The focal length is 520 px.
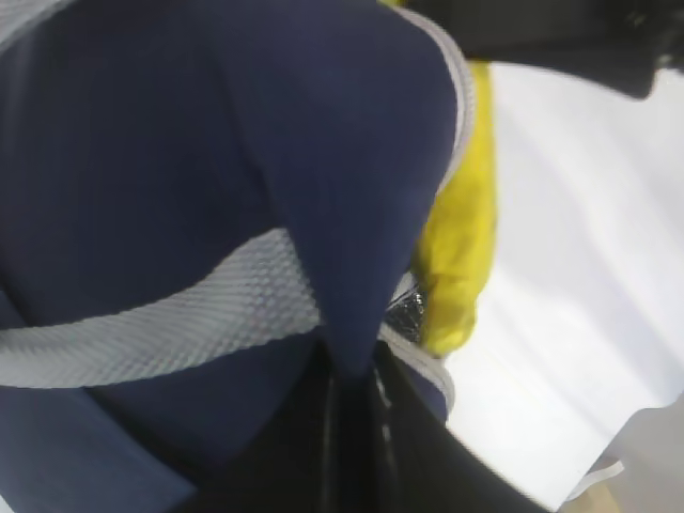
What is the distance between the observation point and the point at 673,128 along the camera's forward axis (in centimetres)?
60.8

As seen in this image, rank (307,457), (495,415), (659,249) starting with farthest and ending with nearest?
1. (659,249)
2. (495,415)
3. (307,457)

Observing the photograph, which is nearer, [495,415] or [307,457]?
[307,457]

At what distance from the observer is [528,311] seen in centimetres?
43.8

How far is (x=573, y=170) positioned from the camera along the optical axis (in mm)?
511

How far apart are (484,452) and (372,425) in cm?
33.9

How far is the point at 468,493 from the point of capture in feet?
0.210

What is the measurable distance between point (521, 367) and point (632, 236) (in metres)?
0.205

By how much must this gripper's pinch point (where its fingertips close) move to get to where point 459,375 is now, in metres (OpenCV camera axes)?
(0.085, 0.070, 0.271)

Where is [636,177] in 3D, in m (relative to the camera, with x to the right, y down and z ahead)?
(0.306, -0.064, 0.551)

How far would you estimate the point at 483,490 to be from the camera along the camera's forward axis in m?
0.065

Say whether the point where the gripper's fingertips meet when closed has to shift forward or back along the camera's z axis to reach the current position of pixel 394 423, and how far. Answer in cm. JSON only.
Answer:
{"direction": "back", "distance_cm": 3.9}

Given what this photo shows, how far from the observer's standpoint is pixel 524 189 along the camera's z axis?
18.71 inches

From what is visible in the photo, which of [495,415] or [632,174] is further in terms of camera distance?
[632,174]

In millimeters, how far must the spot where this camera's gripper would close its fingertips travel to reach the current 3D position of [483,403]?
308

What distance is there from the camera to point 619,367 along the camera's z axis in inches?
18.28

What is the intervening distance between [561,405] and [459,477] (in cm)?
40.6

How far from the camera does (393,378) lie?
0.316 feet

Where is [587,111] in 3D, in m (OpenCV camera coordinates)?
(0.252, -0.131, 0.545)

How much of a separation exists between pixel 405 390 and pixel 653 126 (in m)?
0.619

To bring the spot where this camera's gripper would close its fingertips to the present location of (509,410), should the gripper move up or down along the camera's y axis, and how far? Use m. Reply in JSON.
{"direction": "down", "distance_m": 0.099}

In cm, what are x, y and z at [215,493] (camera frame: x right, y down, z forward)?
(-1.5, 3.1, 6.4)

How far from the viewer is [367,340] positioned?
0.113 m

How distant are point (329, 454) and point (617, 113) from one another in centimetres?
59.5

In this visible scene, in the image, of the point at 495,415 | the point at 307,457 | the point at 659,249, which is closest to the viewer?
the point at 307,457
